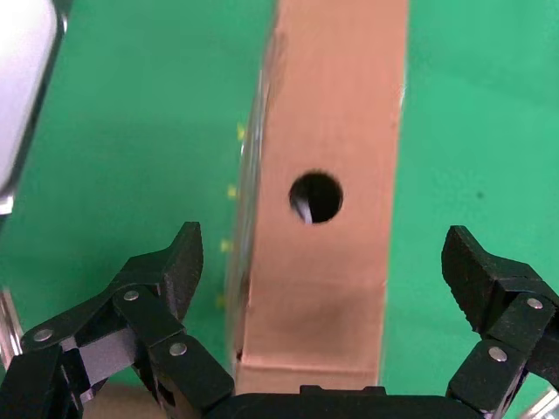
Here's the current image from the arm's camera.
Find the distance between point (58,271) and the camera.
36.9 cm.
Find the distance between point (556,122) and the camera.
43.6 cm.
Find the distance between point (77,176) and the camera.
37.8 cm.
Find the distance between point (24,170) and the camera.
37.8 cm.
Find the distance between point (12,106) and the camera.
37.9 cm.
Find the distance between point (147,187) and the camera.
38.1 cm.
